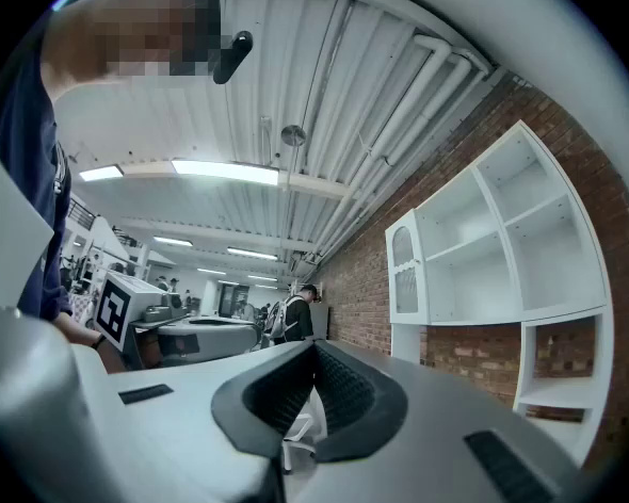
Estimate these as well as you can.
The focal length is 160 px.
**Question:** What is the depth value of the door at pixel (405, 272)? No need to be exact.
**Answer:** 0.8 m

**Question:** In the actual world, pixel (335, 258) is how far from the door at pixel (405, 272)? No need to be exact.
**Answer:** 2.3 m

**Question:** What's the depth of pixel (335, 258) in this frame? No need to be exact.
**Answer:** 3.2 m

**Question:** Depth check: which is nearer the camera, pixel (192, 126) or pixel (300, 210)?
**Answer:** pixel (192, 126)

**Question:** how much deeper in the frame is pixel (345, 323) than pixel (418, 294)
No need to be exact.
**Answer:** 1.5 m

**Question:** Along the viewing direction, how far away is pixel (281, 201)? No need to be exact.
**Answer:** 2.5 m

